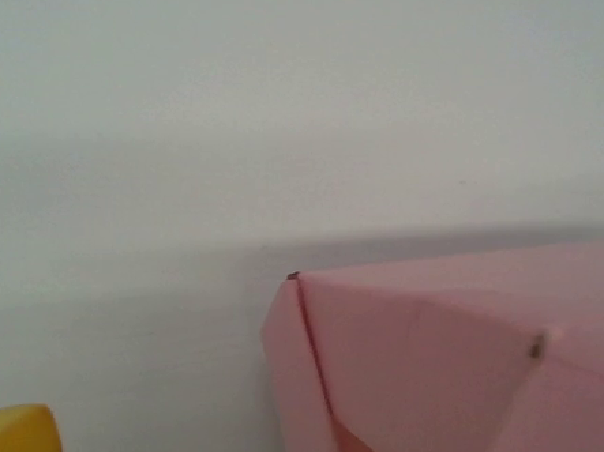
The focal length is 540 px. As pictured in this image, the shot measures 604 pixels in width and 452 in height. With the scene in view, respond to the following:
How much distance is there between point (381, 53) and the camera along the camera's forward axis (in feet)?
0.982

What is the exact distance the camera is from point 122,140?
24.0cm

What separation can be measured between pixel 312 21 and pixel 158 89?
101 millimetres

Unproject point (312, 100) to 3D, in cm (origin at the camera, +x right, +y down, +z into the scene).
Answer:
(0.6, -6.4, 27.2)

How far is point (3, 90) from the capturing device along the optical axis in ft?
0.800

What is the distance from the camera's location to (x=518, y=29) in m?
0.334

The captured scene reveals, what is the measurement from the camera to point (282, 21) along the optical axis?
0.986 feet

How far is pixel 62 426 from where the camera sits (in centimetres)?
17.5

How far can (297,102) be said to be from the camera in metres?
0.269

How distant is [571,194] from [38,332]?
24.9 cm

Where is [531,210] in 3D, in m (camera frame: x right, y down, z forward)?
(0.112, -0.008, 0.256)

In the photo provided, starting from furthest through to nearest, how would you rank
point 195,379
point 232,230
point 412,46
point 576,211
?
point 412,46 → point 576,211 → point 232,230 → point 195,379

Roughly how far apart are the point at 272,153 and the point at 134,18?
0.358 feet

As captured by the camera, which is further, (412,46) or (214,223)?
(412,46)

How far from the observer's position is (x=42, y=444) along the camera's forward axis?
0.089 meters

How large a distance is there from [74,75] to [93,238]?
9.0cm

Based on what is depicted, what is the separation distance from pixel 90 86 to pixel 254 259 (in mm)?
117

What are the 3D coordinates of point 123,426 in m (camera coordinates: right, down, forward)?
(-0.059, 0.067, 0.178)

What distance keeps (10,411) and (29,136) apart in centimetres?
17.4

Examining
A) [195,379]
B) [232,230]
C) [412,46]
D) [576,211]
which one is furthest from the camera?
[412,46]

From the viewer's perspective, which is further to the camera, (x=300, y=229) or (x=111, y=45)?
(x=111, y=45)

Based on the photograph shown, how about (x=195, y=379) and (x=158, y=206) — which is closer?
(x=195, y=379)

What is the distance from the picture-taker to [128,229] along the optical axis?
0.712ft
